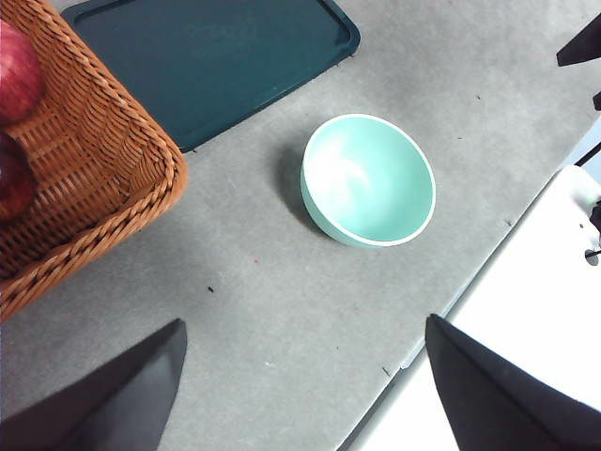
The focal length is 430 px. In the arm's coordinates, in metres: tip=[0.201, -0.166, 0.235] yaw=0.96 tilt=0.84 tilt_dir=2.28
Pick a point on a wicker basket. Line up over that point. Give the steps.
Wicker basket: pixel (109, 169)
Going straight down, the gripper lands at: (231, 391)
Error right in the image ≈ -0.107 m
Error up in the image ≈ 0.156 m
Image right, in the arm's axes = (cos(yaw), sin(yaw)) = (cos(0.96), sin(0.96)) = (0.574, 0.819)
Image up, in the arm's axes = (-sin(yaw), cos(yaw)) = (-0.819, 0.574)
Move = error right · image right + error up · image up = -0.107 · (0.574, 0.819) + 0.156 · (-0.819, 0.574) = (-0.189, 0.002) m
Goal = tip + move = (0.201, -0.166) + (-0.189, 0.002) = (0.012, -0.164) m
Distance to move = √((-0.189)² + 0.002²) = 0.189 m
Lined up before moving (within 0.02 m)? 0.189 ≥ 0.02, so no
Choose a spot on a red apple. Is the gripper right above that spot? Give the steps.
Red apple: pixel (22, 86)
Going straight down, the gripper lands at: (231, 391)
Error right in the image ≈ -0.158 m
Error up in the image ≈ 0.179 m
Image right, in the arm's axes = (cos(yaw), sin(yaw)) = (cos(0.96), sin(0.96)) = (0.574, 0.819)
Image up, in the arm's axes = (-sin(yaw), cos(yaw)) = (-0.819, 0.574)
Move = error right · image right + error up · image up = -0.158 · (0.574, 0.819) + 0.179 · (-0.819, 0.574) = (-0.237, -0.027) m
Goal = tip + move = (0.201, -0.166) + (-0.237, -0.027) = (-0.036, -0.193) m
Distance to move = √((-0.237)² + (-0.027)²) = 0.239 m
Lined up (within 0.02 m)? 0.239 ≥ 0.02, so no
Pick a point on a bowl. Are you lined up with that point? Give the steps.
Bowl: pixel (368, 187)
Going straight down, the gripper lands at: (231, 391)
Error right in the image ≈ 0.119 m
Error up in the image ≈ 0.188 m
Image right, in the arm's axes = (cos(yaw), sin(yaw)) = (cos(0.96), sin(0.96)) = (0.574, 0.819)
Image up, in the arm's axes = (-sin(yaw), cos(yaw)) = (-0.819, 0.574)
Move = error right · image right + error up · image up = 0.119 · (0.574, 0.819) + 0.188 · (-0.819, 0.574) = (-0.086, 0.205) m
Goal = tip + move = (0.201, -0.166) + (-0.086, 0.205) = (0.115, 0.039) m
Distance to move = √((-0.086)² + 0.205²) = 0.222 m
Lined up (within 0.02 m)? 0.222 ≥ 0.02, so no
